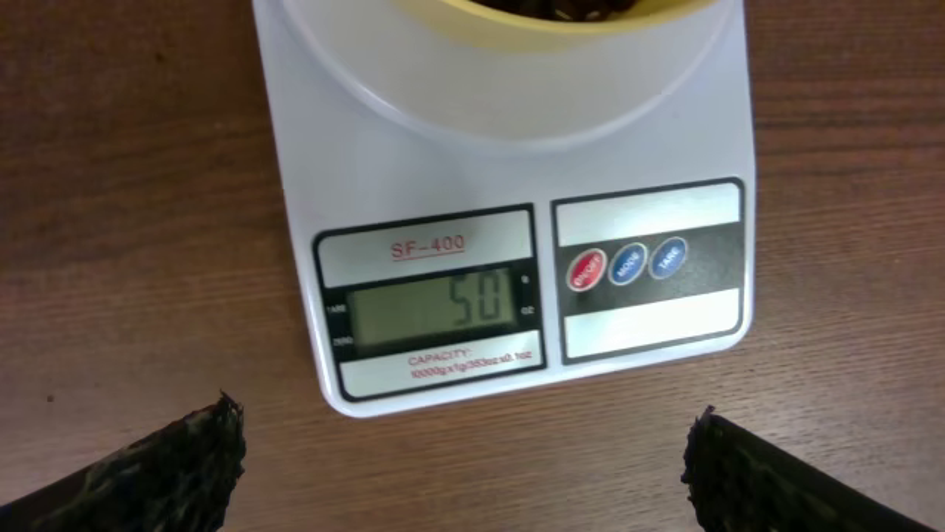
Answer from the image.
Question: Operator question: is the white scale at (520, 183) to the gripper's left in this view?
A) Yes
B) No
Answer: B

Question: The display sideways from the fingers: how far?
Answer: Left: 0.6 centimetres

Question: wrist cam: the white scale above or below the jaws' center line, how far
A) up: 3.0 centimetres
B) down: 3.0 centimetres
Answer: A

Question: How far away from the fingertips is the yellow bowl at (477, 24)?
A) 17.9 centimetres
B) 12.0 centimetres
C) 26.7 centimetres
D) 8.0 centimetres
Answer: D

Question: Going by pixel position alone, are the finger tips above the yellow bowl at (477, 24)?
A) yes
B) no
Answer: B

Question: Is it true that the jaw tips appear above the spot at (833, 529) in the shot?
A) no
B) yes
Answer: B

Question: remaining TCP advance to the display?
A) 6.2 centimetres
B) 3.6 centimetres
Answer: A

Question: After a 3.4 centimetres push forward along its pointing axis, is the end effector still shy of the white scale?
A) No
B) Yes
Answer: B

